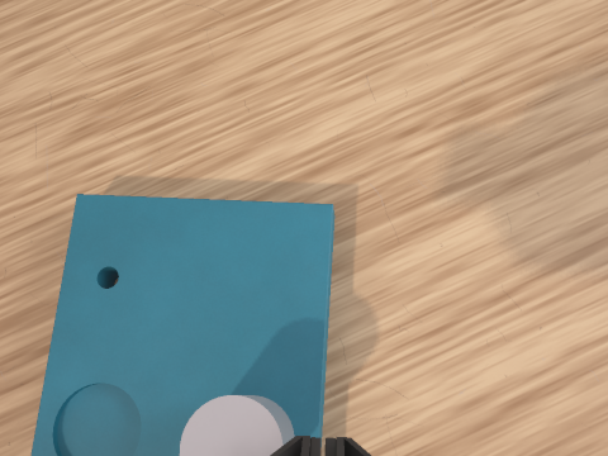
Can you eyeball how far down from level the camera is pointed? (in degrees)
74°
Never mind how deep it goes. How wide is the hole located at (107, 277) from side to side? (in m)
0.009 m
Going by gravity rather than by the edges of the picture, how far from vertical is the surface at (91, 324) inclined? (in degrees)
90°
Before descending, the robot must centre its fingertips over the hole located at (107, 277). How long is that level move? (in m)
0.103 m
